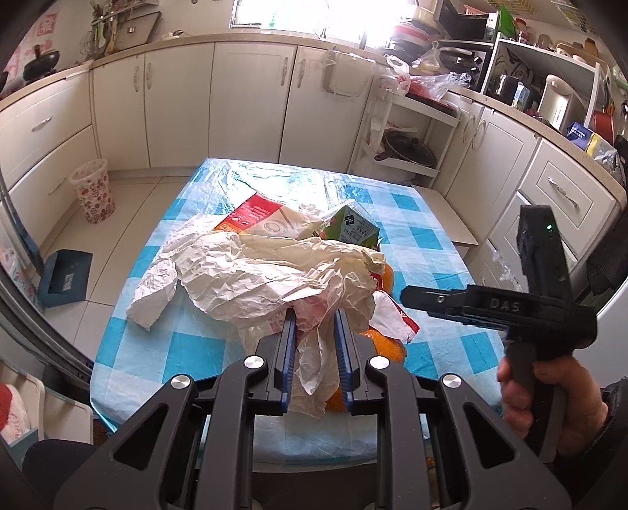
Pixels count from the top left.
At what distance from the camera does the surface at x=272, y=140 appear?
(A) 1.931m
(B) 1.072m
B
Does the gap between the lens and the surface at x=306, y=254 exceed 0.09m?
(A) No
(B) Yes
B
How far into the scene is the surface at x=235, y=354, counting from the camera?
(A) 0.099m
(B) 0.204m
B
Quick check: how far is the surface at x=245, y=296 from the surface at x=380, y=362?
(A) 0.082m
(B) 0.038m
A
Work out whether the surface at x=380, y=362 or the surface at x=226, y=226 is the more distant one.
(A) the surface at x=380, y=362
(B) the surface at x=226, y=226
B
